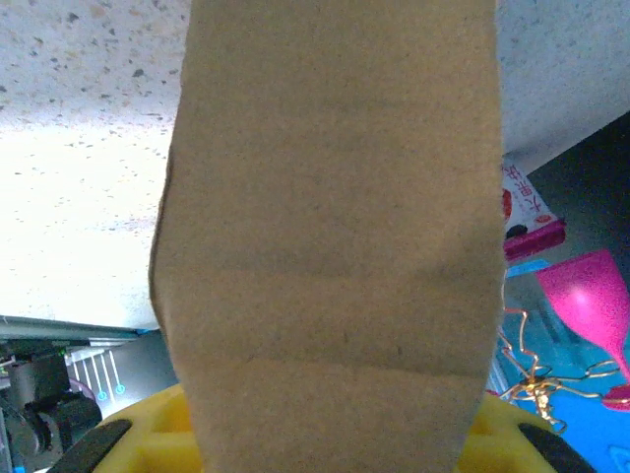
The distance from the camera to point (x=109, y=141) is 16 cm.
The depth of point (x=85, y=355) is 76 cm.
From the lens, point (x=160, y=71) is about 13 cm away.
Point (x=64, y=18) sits 10 cm from the camera.
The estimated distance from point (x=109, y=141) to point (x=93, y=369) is 81 cm.
